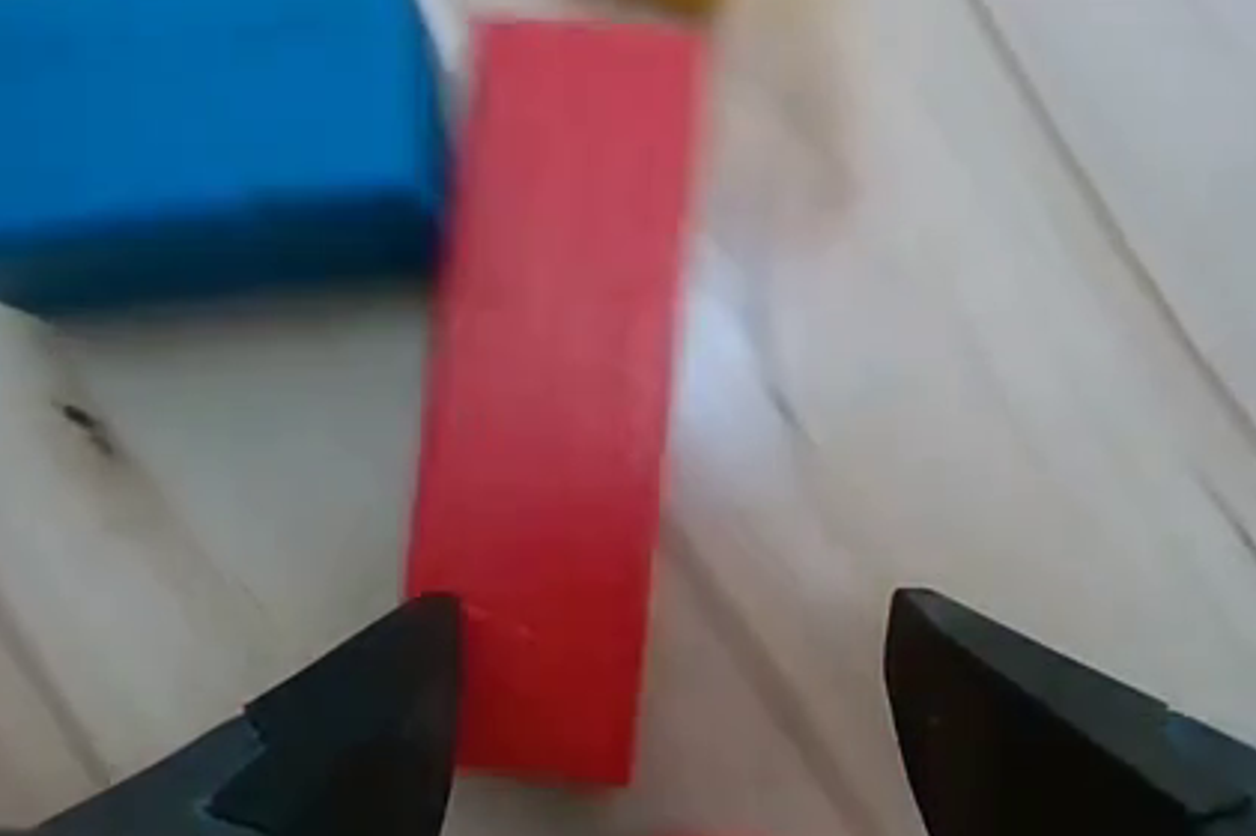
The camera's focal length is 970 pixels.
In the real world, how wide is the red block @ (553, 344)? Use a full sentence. A gripper closing on the red block @ (553, 344) needs an opening of about 2.7 centimeters.
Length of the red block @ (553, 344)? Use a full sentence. The actual length of the red block @ (553, 344) is close to 8.6 centimeters.
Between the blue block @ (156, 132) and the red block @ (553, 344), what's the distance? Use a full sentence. The red block @ (553, 344) lies at a distance from the blue block @ (156, 132) of about 4.9 centimeters.
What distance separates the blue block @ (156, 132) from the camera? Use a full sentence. The blue block @ (156, 132) lies at roughly 10.4 centimeters from the camera.
